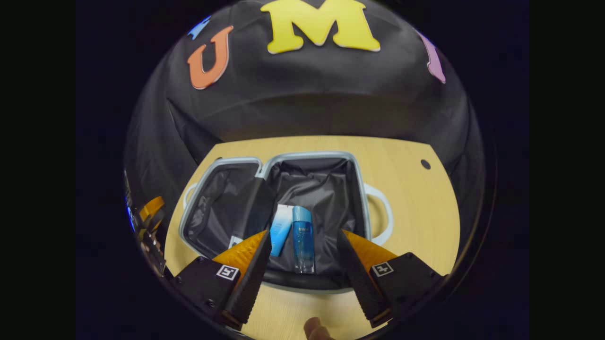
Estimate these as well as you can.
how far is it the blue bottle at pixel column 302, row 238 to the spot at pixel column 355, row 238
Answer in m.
0.155 meters
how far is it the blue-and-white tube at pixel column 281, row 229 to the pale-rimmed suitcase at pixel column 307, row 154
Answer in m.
0.203 meters
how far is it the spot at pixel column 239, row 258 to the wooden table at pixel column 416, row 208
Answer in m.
0.415 meters
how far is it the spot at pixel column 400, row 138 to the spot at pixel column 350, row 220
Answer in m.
0.475 meters
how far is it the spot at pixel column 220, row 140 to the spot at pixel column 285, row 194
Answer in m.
0.576 meters
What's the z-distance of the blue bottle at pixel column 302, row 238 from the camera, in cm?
24.8 centimeters
